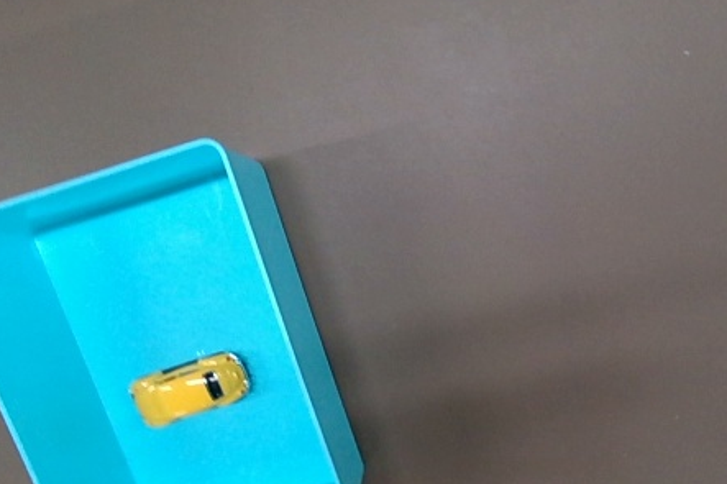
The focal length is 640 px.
the car @ (191,392) estimated length = 10.1 centimeters
gripper opening for the car @ (191,392) = 4.4 centimeters
the bin @ (301,337) to the car @ (191,392) dist = 12.2 centimeters
the bin @ (301,337) depth from viewpoint = 50.3 centimeters
